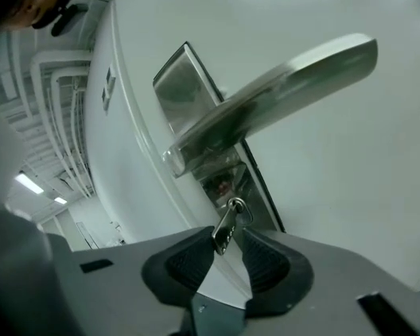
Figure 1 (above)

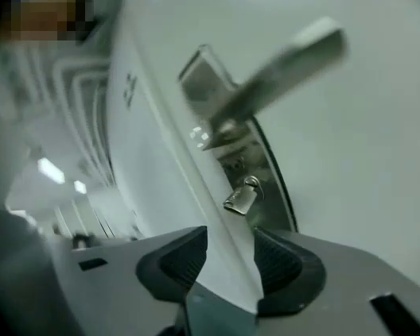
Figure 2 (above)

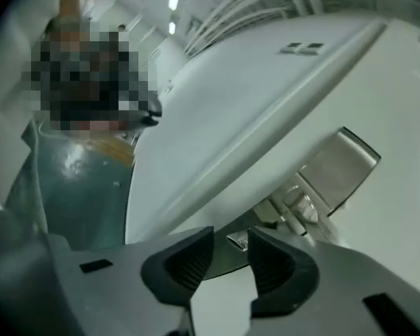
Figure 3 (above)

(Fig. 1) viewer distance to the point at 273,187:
5.2 inches
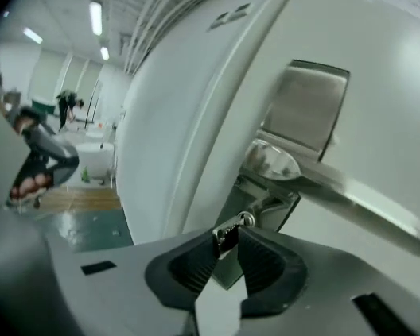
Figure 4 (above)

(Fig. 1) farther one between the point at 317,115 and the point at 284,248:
The point at 317,115
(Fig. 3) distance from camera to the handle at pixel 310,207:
4.5 inches
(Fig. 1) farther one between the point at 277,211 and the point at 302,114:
The point at 277,211
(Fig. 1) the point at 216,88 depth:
5.4 inches
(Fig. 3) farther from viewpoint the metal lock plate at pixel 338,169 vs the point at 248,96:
The point at 248,96
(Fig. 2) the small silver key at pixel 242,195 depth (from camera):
5.7 inches
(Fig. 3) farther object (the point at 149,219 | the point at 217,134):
The point at 149,219
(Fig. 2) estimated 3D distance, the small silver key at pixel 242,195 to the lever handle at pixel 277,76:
6.0 inches
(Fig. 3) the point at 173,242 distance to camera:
2.9 inches
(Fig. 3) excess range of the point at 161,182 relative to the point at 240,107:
7.2 inches
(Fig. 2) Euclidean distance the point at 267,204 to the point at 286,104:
5.2 inches
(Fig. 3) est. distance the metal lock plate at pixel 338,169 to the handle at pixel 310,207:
2.5 inches
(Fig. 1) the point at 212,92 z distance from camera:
5.4 inches
